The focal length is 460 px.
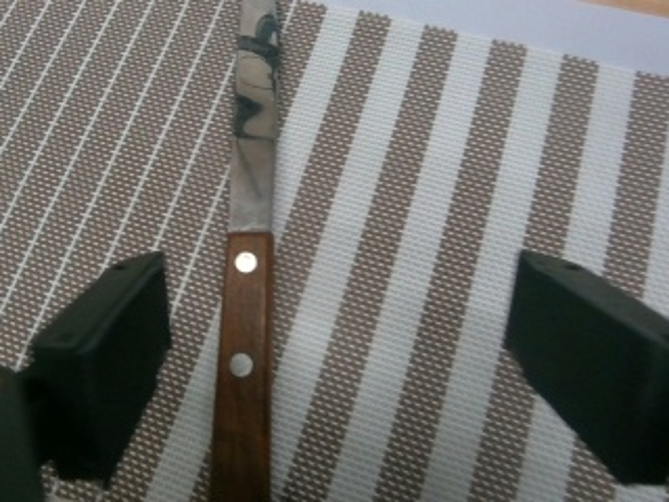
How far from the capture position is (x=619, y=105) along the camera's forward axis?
0.148 meters

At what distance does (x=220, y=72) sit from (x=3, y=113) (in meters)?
0.077

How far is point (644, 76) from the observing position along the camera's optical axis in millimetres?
151

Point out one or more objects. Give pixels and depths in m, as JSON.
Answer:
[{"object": "woven striped mat", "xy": [437, 210], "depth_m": 0.138}, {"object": "wooden-handled knife", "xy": [241, 346], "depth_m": 0.119}]

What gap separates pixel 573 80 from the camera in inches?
5.93

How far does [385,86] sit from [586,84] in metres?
0.063

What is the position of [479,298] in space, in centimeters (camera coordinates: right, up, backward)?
(4.0, -1.3, -13.1)

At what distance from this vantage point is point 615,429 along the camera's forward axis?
0.069 meters

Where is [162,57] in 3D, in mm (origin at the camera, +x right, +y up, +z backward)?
(-60, 67, -152)

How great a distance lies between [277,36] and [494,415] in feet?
0.434

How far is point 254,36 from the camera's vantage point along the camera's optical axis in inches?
5.86

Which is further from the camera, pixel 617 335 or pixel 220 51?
pixel 220 51

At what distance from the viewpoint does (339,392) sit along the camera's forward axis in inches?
4.86

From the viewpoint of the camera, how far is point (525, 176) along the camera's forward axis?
5.57 inches

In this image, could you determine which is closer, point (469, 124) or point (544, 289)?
point (544, 289)

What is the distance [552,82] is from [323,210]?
85 millimetres

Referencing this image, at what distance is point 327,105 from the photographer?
147 millimetres
